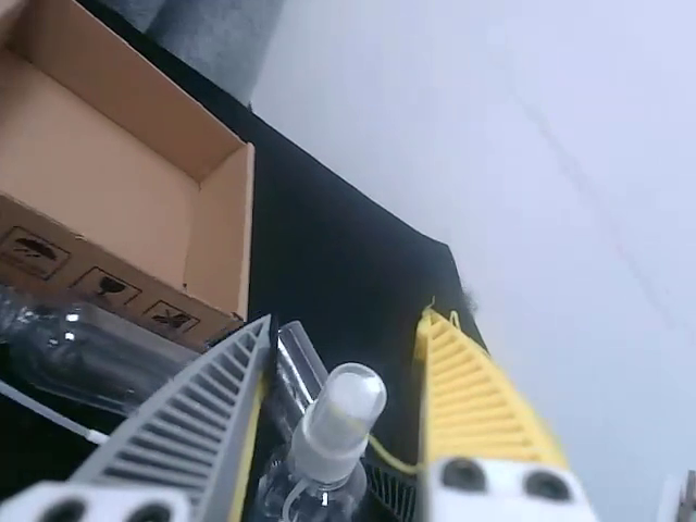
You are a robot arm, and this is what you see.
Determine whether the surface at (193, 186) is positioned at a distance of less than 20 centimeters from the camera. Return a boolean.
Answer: False
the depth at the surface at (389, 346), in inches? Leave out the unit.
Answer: 19
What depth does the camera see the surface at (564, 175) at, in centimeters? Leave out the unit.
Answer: 66
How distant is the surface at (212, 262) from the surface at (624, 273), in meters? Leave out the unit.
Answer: 0.53
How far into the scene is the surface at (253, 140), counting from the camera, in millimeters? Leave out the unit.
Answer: 495
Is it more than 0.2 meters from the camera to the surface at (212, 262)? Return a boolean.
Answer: True
